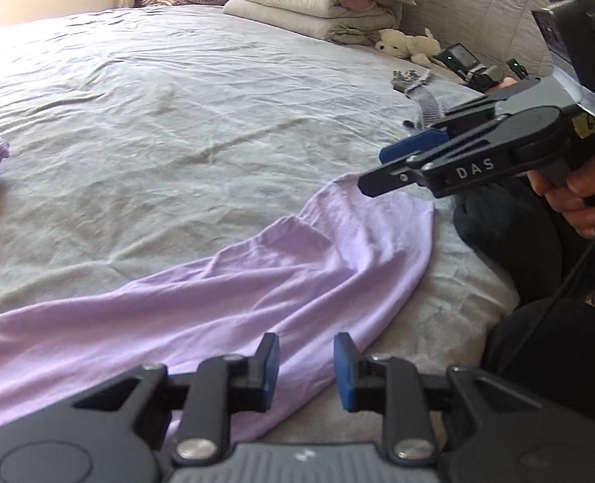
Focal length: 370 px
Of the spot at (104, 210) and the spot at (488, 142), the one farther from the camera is the spot at (104, 210).
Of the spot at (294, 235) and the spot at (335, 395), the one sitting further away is the spot at (294, 235).
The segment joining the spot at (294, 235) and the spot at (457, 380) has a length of 19.1 cm.
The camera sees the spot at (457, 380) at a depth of 8.2 cm.
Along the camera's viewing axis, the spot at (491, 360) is 22.8 cm out.
